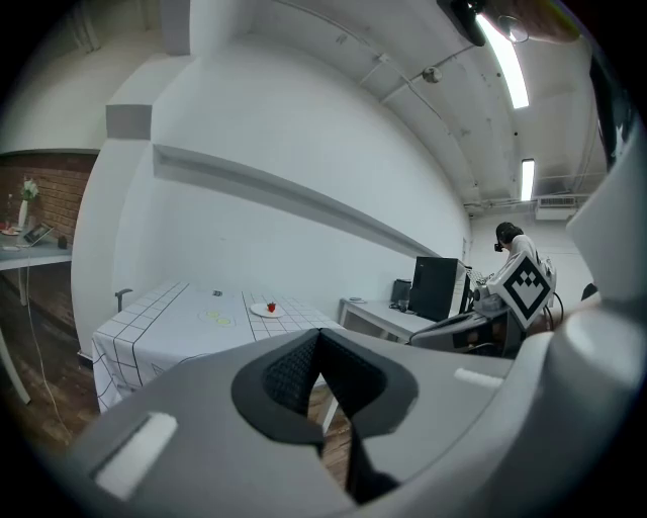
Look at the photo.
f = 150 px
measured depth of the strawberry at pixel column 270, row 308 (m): 0.63
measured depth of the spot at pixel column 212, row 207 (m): 0.78
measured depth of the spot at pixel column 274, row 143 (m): 0.80
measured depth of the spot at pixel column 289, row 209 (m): 1.02
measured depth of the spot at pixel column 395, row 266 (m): 1.63
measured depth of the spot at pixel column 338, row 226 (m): 1.22
